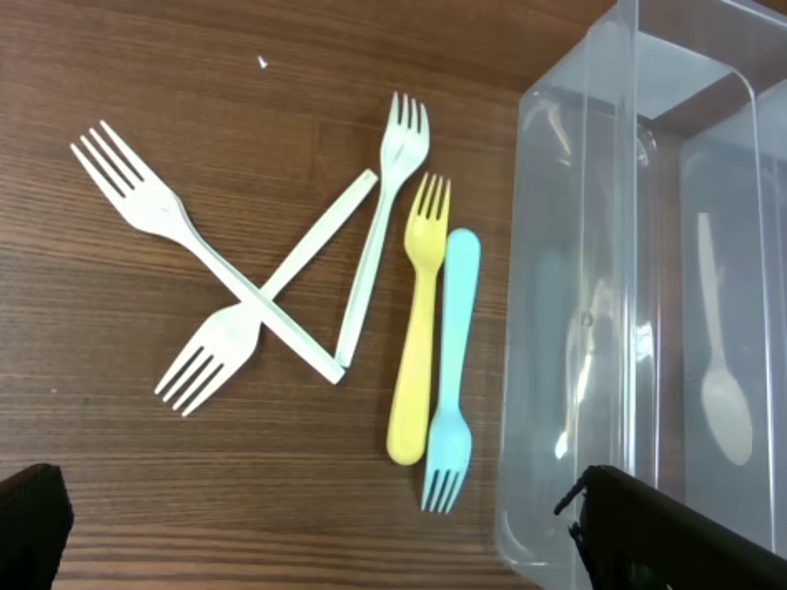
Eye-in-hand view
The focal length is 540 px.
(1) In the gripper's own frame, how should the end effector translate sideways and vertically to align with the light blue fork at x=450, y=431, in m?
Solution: The gripper should go 0.066 m to the right and 0.117 m down.
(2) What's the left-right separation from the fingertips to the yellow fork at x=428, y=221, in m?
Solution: Approximately 0.058 m to the right.
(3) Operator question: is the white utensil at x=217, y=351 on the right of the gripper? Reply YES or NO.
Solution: NO.
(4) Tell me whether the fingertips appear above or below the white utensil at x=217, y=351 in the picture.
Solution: The fingertips appear below the white utensil at x=217, y=351 in the picture.
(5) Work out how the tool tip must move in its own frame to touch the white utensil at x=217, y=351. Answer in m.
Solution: Measured from the fingertips in gripper coordinates, the white utensil at x=217, y=351 lies 0.051 m to the left, 0.061 m down and 0.147 m forward.
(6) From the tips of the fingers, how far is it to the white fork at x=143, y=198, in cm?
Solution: I'd put it at 21.1 cm.
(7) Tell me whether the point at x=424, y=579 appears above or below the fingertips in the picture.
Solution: In the picture, the point at x=424, y=579 is below the fingertips.
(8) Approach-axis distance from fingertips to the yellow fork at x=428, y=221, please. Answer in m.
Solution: Looks like 0.226 m.
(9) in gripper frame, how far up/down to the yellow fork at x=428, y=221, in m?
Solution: The up/down move of the end effector in its own frame that lines it up with the yellow fork at x=428, y=221 is 0.023 m down.
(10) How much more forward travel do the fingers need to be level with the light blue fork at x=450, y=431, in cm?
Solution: Still 15.7 cm.
